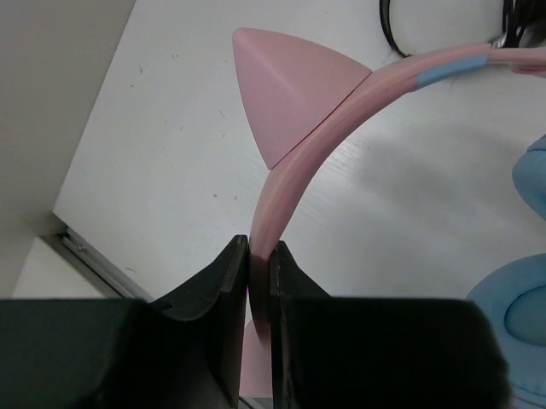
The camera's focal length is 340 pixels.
**Question:** Q: distance between point column 226, row 142 and point column 508, row 292 (cm)? Round it.
**Answer:** Approximately 29 cm.

**Question:** Find the distance between point column 351, row 98 and the camera. Use cm. Round it.
**Answer:** Roughly 11 cm from the viewpoint.

**Question:** How far does the camera sit from point column 226, row 142 (cm)? Round it.
**Answer:** 38 cm or so.

**Question:** need distance point column 145, row 266 to point column 351, row 98
Use cm. Round it.
**Answer:** Around 38 cm, point to point.

**Question:** In this picture, how far from the camera is point column 437, row 267 (cm)? Round it.
**Answer:** Roughly 31 cm.

**Question:** How much distance separates the camera from point column 145, row 266 (cm)? Round it.
**Answer:** I'd estimate 43 cm.

**Question:** Depth reading at point column 1, row 87 (cm)? Round it.
**Answer:** That's 34 cm.

**Question:** whats closer to the camera point column 508, row 292 or point column 320, row 18
**Answer:** Point column 508, row 292 is the nearer one.

